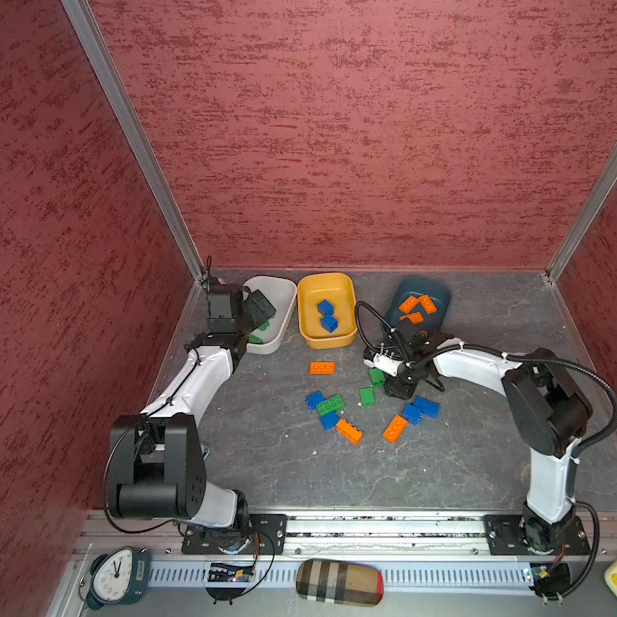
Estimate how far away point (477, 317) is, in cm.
112.7
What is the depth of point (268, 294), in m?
1.161
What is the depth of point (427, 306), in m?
1.138
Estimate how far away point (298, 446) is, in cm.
87.1
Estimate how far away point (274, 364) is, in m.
1.014
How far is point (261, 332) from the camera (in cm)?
107.4
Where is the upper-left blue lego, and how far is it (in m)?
(325, 307), 1.117 m
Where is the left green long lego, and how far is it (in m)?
(334, 404), 0.922 m
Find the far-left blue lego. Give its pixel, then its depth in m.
(316, 398), 0.947 m
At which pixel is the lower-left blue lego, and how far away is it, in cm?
(329, 420), 90.8 cm
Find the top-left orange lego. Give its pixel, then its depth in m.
(315, 367), 0.996 m
